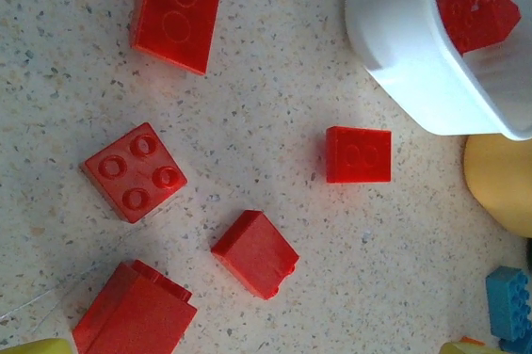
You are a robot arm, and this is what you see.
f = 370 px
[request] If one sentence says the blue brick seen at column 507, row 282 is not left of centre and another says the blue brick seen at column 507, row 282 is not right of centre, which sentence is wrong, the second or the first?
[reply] The second.
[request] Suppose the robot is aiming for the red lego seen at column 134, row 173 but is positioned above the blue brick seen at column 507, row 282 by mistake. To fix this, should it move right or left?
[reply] Left.
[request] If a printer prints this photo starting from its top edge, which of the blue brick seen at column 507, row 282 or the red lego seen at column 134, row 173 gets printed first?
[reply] The red lego.
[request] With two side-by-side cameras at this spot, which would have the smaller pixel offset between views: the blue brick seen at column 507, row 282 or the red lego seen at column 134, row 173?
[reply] The blue brick.
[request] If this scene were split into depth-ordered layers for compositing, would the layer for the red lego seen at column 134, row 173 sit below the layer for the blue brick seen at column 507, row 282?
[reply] No.
